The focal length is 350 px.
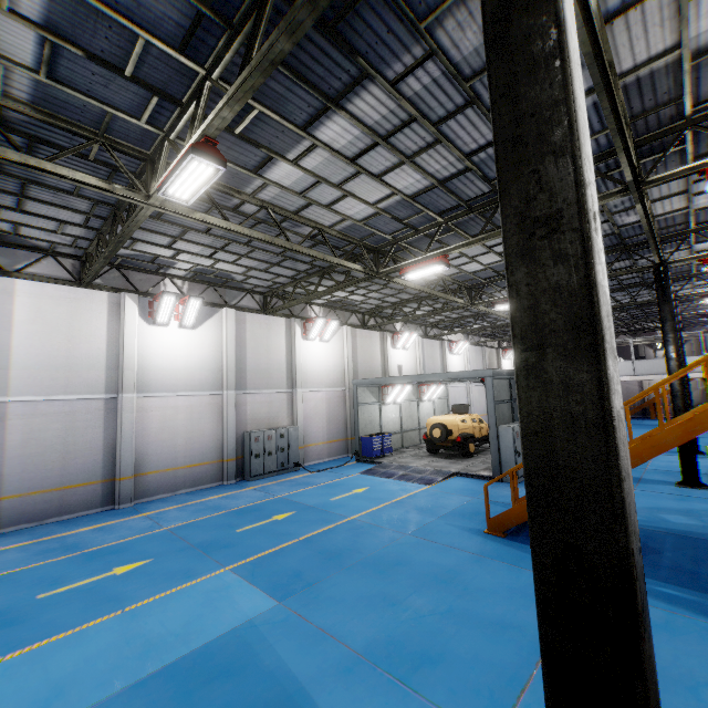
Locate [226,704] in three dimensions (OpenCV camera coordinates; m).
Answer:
(-1.60, 4.37, 4.42)

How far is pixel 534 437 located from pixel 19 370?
15.1 metres

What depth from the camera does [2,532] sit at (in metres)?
10.8

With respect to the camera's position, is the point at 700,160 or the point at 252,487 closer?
the point at 700,160

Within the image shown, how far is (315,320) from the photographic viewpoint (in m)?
19.5

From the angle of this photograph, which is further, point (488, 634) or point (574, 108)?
point (488, 634)

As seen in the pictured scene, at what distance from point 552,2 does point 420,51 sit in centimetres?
471

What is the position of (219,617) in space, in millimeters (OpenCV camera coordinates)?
(-2342, 4597, 6168)

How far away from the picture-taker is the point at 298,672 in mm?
4883

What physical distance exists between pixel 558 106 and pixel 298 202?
8998 millimetres

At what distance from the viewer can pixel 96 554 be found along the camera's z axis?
8.97 metres

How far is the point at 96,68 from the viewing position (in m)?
5.72

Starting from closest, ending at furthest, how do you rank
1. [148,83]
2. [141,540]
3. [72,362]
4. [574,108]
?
[574,108] → [148,83] → [141,540] → [72,362]

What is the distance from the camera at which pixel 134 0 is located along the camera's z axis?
188 inches

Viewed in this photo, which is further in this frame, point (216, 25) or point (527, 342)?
point (216, 25)

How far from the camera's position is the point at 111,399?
1312 cm

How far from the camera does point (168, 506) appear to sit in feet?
42.2

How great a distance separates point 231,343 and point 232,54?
12.5 meters

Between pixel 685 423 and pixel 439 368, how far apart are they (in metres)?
23.5

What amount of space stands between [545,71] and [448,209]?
928 cm

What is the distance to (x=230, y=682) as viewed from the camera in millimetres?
4762

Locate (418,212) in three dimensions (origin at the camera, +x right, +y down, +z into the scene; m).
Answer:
(1.98, -4.31, 10.81)

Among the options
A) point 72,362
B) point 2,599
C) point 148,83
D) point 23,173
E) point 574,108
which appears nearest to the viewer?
point 574,108
